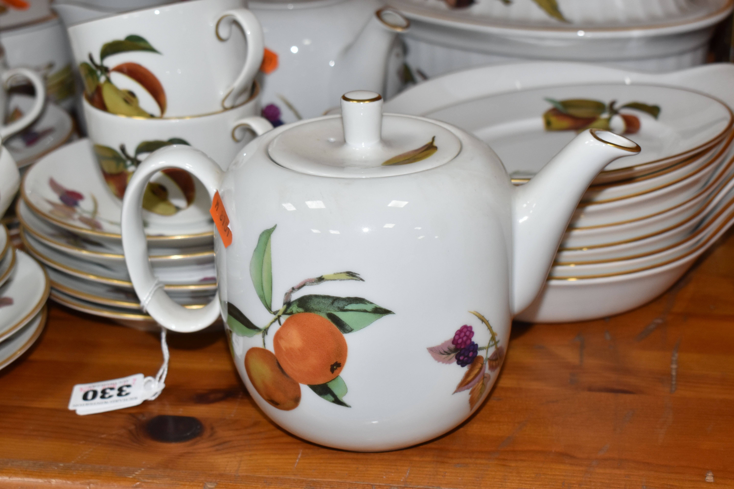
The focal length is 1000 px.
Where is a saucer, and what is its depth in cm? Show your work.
Position in the image: (100, 248)
Edges: (24, 229), (212, 261)
Size in the image = √((212 − 24)² + (261 − 229)²) = 191 px
Physical size ≈ 10.6 cm
Distance = focal length × physical size / size in the image = 1000 × 10.6 / 191 = 55.5 cm
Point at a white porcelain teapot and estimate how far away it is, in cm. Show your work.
Position in the image: (371, 267)
Edges: (147, 307), (635, 149)
Size in the image = √((635 − 147)² + (307 − 149)²) = 513 px
Physical size ≈ 23.1 cm
Distance = focal length × physical size / size in the image = 1000 × 23.1 / 513 = 45.0 cm
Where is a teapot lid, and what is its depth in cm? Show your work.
Position in the image: (363, 141)
Edges: (269, 144), (459, 140)
Size in the image = √((459 − 269)² + (144 − 140)²) = 190 px
Physical size ≈ 8.7 cm
Distance = focal length × physical size / size in the image = 1000 × 8.7 / 190 = 45.8 cm
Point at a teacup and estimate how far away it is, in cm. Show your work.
Position in the image: (162, 133)
Edges: (99, 165), (271, 127)
Size in the image = √((271 − 99)² + (165 − 127)²) = 176 px
Physical size ≈ 9.8 cm
Distance = focal length × physical size / size in the image = 1000 × 9.8 / 176 = 55.7 cm
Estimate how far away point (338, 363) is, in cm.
44.7
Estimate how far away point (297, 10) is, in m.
0.620
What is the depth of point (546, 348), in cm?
55.9
